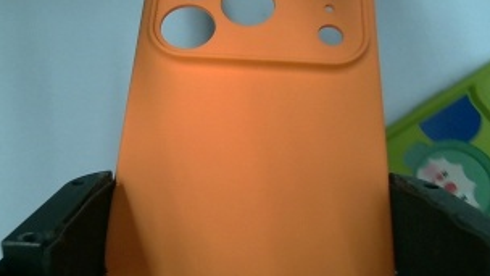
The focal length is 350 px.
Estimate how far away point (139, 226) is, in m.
0.079
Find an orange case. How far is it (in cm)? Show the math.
Location: (249, 249)
Opposite edges: (118, 164), (386, 164)
Apparent size = 386 - 118 = 268 px
Actual size ≈ 6.4 cm
Distance = focal length · actual size / apparent size = 350 · 6.4 / 268 = 8.4 cm
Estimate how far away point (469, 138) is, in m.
0.159
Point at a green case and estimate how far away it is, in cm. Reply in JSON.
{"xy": [473, 142], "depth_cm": 15.8}
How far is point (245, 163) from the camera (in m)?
0.082
